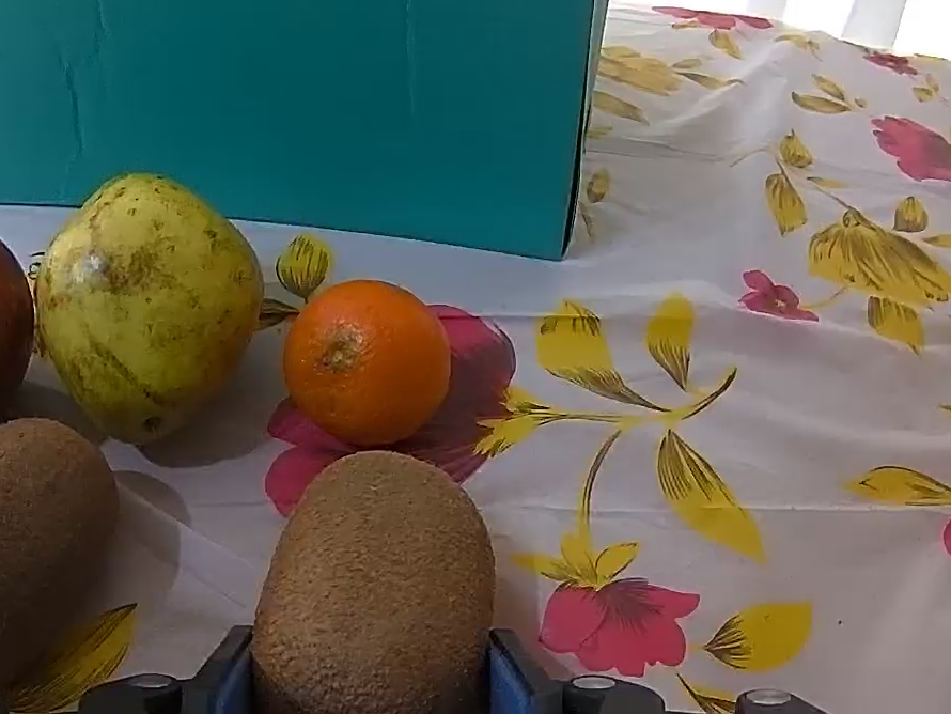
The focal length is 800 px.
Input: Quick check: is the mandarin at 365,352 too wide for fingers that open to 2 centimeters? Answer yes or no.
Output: Yes.
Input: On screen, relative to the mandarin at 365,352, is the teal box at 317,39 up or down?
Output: Up.
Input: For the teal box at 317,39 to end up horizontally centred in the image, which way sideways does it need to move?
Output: Right.
